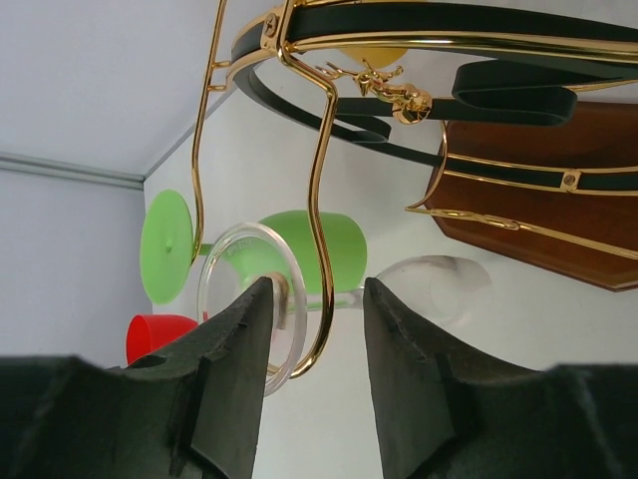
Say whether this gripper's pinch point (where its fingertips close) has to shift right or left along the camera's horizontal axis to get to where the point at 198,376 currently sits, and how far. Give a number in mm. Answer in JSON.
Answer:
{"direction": "left", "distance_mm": 18}

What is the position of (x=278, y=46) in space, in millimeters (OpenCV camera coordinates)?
(-15, -67, 134)

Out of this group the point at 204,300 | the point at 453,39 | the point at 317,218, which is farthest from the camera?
the point at 204,300

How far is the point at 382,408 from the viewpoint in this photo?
0.333 feet

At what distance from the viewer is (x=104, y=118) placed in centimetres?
73.7

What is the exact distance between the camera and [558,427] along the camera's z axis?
0.110 ft

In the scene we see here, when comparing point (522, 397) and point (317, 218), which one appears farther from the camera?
point (317, 218)

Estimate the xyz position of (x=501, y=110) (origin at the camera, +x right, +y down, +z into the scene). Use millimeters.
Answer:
(70, -50, 151)

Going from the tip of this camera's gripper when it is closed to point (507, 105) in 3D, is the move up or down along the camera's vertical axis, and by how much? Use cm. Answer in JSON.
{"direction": "up", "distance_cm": 6.7}

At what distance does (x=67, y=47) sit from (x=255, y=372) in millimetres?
674

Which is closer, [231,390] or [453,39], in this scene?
[231,390]

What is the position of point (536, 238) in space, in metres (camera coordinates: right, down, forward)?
(0.181, -0.001, 0.327)

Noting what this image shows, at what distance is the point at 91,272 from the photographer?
85.7 cm

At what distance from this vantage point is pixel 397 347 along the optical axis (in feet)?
0.275

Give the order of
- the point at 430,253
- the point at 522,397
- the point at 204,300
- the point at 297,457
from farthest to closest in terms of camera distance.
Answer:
1. the point at 297,457
2. the point at 430,253
3. the point at 204,300
4. the point at 522,397

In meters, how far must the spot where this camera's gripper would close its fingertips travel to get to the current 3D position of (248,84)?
0.136

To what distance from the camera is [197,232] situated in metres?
0.237

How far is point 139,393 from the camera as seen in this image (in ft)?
0.143

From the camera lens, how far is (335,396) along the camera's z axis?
0.486 m

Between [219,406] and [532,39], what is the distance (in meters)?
0.108

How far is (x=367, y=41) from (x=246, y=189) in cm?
54.9

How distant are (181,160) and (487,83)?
780mm

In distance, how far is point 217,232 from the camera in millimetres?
696

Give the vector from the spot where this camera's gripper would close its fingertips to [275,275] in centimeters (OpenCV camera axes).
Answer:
(-1.7, -0.2, 1.1)

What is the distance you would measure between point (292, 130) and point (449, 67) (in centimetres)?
24.5

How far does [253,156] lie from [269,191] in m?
0.076

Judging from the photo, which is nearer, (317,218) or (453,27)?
(453,27)
